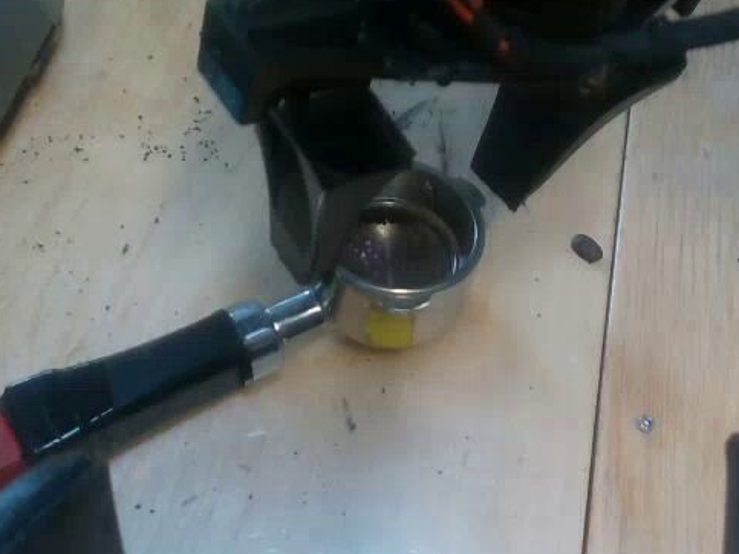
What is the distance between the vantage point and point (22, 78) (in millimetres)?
353

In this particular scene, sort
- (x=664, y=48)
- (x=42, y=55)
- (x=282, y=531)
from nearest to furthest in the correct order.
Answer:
(x=664, y=48)
(x=282, y=531)
(x=42, y=55)

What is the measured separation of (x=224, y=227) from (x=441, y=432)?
0.111 meters

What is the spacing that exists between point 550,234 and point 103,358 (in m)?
0.167

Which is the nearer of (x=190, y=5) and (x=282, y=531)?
(x=282, y=531)

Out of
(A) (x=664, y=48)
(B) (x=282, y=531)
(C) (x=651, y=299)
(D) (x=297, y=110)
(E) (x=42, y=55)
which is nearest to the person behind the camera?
(A) (x=664, y=48)

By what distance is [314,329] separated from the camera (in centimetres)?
31.2

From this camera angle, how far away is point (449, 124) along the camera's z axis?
14.73 inches

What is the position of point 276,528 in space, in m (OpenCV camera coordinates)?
(-0.029, 0.078, 0.287)

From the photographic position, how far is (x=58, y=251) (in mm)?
334

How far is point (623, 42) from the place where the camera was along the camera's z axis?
0.652ft

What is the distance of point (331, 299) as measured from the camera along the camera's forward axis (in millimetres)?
299

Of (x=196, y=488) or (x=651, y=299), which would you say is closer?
(x=196, y=488)

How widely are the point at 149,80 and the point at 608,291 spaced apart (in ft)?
0.653

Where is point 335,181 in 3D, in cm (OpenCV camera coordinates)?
(-0.8, -2.4, 23.1)

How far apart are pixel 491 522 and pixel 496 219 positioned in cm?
11.7

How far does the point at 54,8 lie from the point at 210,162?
0.290 ft

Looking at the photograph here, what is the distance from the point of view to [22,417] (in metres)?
0.273

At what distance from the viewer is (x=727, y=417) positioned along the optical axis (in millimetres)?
314

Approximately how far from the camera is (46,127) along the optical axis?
36.3cm

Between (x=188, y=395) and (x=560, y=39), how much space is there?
15.9 cm

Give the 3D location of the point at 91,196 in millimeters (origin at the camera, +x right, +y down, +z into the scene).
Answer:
(-102, -30, 347)
